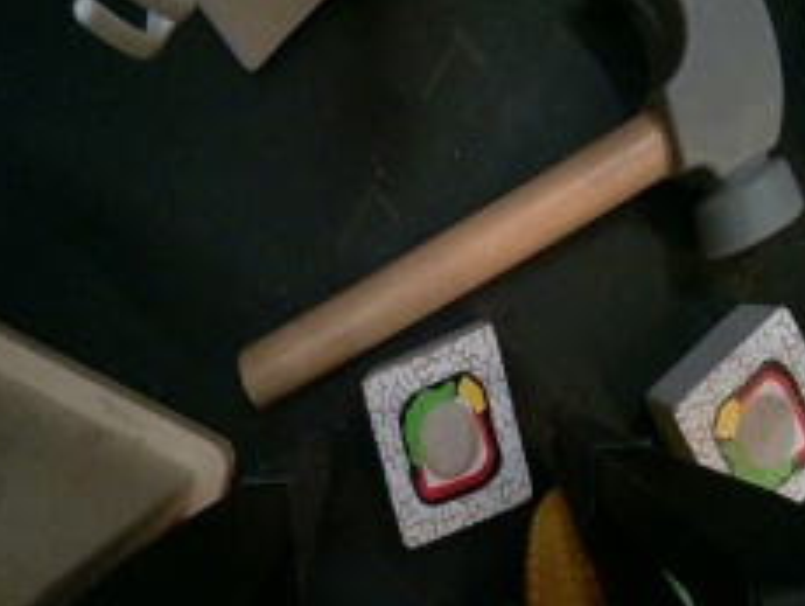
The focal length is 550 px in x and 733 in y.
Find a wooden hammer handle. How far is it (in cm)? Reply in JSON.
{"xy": [593, 173], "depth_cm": 15.7}
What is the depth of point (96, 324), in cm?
17.8
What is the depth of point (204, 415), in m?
0.179
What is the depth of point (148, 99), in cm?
17.3
